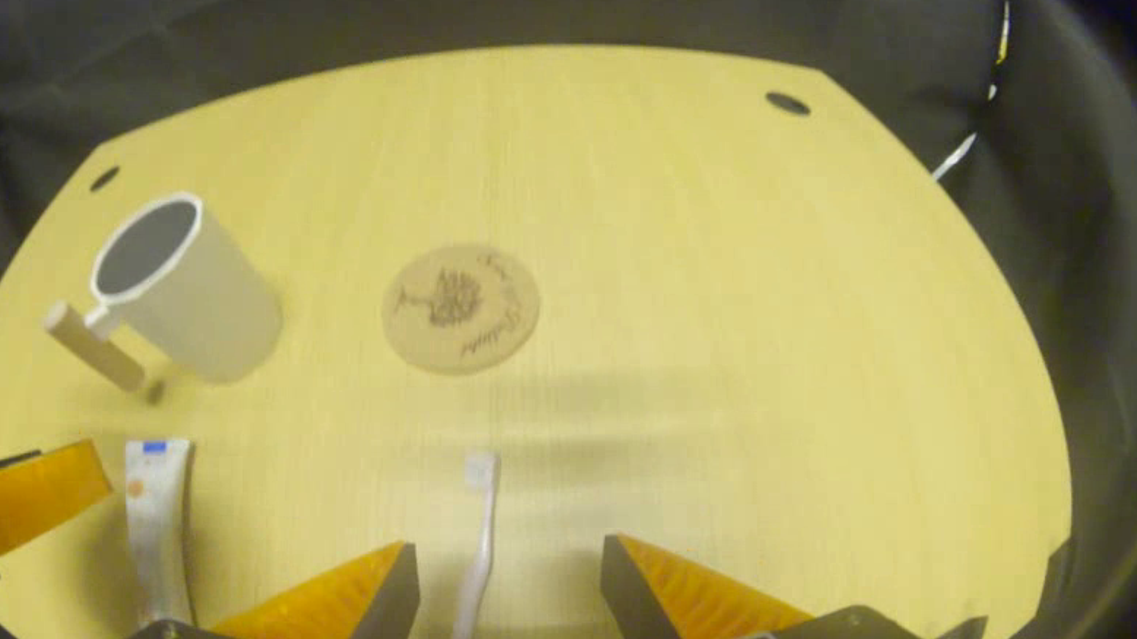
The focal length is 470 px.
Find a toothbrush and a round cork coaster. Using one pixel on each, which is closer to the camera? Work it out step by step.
Toothbrush: at (483, 462), depth ~ 23.1 cm
Round cork coaster: at (464, 294), depth ~ 28.3 cm
Compare the depths: 23.1 < 28.3
Answer: toothbrush
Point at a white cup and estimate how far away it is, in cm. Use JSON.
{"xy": [179, 287], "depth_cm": 18.9}
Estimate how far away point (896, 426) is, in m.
0.208
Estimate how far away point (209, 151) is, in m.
0.445
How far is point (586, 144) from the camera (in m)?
0.369
